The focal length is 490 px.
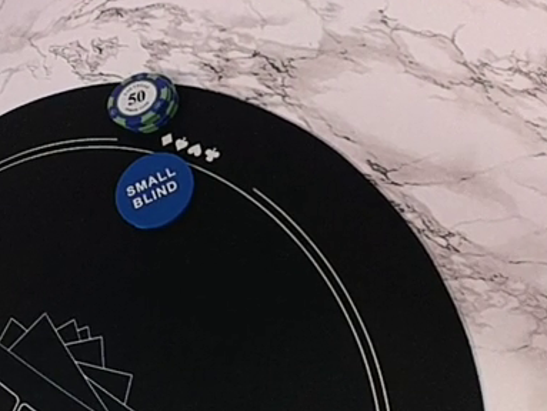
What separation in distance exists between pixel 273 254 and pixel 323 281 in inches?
1.18

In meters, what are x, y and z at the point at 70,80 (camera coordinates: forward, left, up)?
(0.339, 0.149, 0.096)

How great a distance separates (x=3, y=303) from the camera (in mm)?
270

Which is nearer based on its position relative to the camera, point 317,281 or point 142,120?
point 317,281

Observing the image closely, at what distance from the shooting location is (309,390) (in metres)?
0.225

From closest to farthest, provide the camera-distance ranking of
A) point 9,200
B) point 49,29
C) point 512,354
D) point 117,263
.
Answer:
1. point 512,354
2. point 117,263
3. point 9,200
4. point 49,29

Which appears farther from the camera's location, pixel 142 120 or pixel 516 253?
pixel 142 120

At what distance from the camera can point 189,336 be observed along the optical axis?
24.5 cm

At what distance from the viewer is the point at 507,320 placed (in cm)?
22.6

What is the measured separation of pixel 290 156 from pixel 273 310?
8.8 centimetres

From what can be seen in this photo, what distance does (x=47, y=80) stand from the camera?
345 millimetres

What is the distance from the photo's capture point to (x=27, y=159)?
31.3 centimetres

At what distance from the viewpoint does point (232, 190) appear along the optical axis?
27.6 cm

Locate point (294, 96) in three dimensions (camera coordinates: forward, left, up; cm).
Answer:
(29.9, -1.4, 6.7)

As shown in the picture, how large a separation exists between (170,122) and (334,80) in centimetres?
10.5

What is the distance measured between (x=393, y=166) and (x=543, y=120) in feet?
0.336

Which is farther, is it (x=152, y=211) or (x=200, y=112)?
(x=200, y=112)

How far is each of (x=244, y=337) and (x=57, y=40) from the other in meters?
0.287

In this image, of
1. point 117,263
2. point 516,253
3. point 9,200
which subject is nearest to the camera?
point 516,253

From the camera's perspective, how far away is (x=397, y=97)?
28.8 centimetres

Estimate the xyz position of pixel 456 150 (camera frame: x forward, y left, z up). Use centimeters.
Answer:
(26.9, -10.4, 3.2)

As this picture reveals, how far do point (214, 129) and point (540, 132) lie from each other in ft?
0.647

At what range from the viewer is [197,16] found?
344 millimetres
